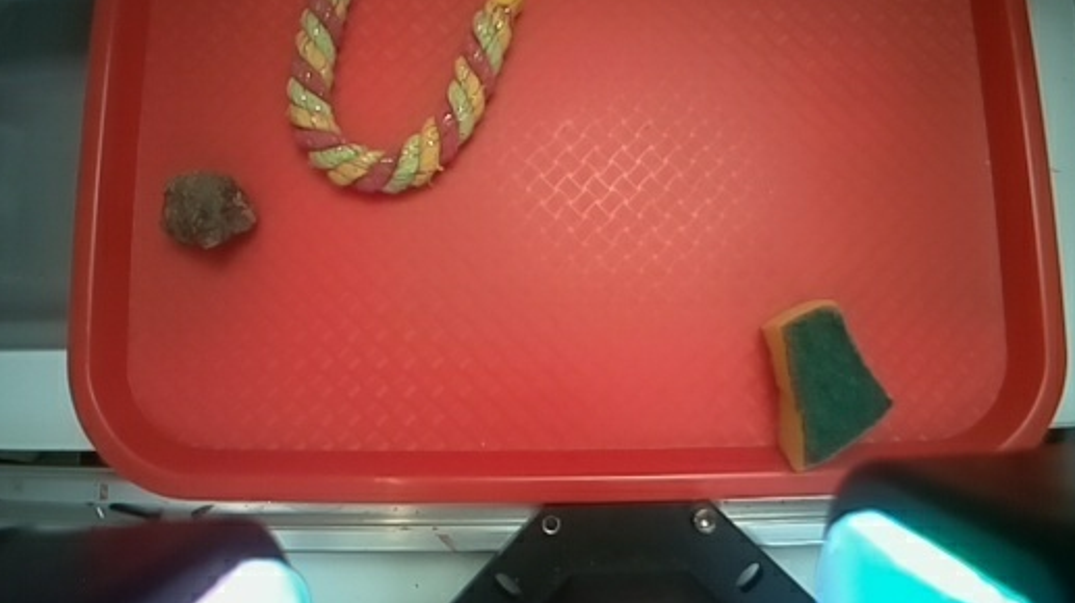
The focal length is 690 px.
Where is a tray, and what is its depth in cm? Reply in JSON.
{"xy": [753, 119], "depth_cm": 29.4}
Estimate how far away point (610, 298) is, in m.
0.288
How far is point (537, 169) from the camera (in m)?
0.291
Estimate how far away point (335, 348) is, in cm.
28.6
